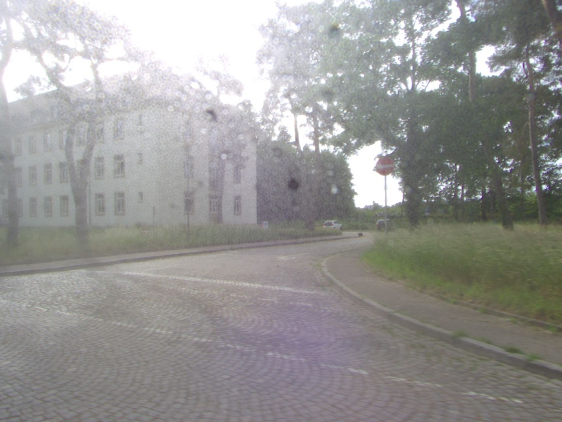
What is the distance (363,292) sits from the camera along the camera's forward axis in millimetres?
8897

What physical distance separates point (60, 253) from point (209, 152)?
96.3 feet

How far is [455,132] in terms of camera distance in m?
16.0

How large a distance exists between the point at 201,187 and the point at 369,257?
1263 inches

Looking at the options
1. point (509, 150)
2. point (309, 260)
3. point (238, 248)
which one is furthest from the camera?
point (509, 150)

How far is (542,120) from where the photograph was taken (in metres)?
43.6

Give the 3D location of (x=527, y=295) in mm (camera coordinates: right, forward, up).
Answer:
(3765, 6678, -1238)

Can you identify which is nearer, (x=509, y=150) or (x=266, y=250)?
(x=266, y=250)

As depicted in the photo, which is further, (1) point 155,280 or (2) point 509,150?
(2) point 509,150

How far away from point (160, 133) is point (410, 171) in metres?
26.3

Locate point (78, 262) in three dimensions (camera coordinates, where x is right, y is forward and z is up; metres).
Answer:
(-7.24, 14.75, -1.77)

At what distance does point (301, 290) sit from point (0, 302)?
19.9 feet

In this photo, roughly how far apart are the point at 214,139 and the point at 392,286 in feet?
126

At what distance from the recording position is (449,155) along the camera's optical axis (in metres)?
18.0

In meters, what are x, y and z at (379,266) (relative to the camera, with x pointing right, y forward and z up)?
(2.70, 11.78, -1.46)

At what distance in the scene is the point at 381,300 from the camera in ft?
26.4

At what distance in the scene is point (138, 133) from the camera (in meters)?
39.6

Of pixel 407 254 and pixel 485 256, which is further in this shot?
pixel 407 254

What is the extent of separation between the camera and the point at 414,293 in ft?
28.5

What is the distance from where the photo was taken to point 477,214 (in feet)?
267

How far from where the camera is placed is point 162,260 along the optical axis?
16.2m

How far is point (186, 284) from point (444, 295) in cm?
566

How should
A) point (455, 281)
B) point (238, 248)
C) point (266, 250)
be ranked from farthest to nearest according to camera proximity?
point (238, 248) → point (266, 250) → point (455, 281)
